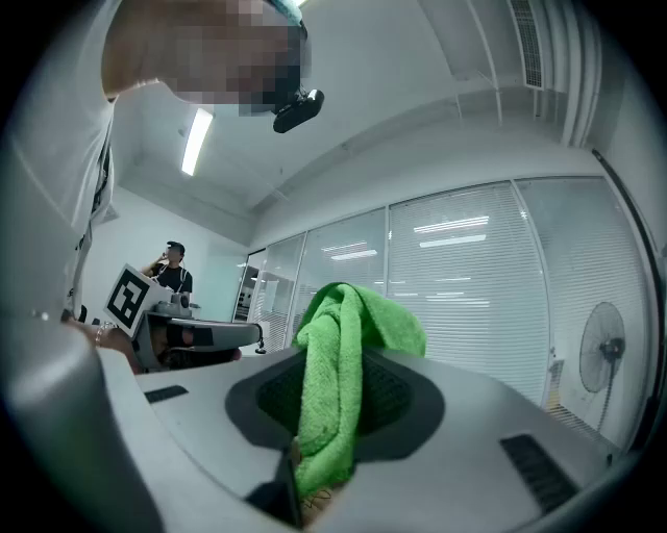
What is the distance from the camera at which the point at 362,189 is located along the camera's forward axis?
1654 millimetres

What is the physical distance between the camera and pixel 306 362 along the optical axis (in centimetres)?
8.1

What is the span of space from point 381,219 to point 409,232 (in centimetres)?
30.4

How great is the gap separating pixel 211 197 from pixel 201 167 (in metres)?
0.704

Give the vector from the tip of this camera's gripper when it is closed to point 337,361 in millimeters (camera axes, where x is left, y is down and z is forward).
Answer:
(-8, 3, -23)

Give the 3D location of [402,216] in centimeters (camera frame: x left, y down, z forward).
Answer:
(-57.9, -42.9, 126.4)

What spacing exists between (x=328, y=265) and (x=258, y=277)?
1.614 meters

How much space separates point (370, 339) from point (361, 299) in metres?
0.029

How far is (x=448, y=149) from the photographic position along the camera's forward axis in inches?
43.45

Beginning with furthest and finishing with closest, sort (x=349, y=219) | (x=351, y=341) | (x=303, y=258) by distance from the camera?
1. (x=303, y=258)
2. (x=349, y=219)
3. (x=351, y=341)

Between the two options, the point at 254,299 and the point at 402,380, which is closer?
the point at 402,380

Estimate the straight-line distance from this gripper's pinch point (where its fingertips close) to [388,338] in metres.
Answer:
0.044

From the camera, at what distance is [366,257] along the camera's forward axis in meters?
1.365

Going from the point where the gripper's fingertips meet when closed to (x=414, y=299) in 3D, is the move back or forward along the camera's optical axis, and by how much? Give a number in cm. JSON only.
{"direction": "forward", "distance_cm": 90.8}

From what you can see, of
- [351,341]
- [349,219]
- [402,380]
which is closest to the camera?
[402,380]

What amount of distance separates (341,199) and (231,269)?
9.005ft

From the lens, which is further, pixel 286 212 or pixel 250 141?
pixel 286 212

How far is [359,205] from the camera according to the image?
1608 mm

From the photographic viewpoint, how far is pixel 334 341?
9.2 centimetres

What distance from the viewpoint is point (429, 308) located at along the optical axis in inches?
36.66

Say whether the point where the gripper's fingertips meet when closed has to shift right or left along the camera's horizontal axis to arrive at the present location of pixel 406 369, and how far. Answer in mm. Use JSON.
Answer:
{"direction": "right", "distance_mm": 41}

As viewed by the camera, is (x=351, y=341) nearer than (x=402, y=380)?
No

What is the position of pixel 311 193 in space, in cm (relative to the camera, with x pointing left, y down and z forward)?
(38.4, -115.1, 234.8)

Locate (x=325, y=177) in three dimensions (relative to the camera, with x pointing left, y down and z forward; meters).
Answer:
(0.149, -1.357, 2.233)

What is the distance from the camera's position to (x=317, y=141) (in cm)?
179.4

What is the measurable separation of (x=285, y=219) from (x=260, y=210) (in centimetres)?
137.0

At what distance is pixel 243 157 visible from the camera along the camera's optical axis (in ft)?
6.804
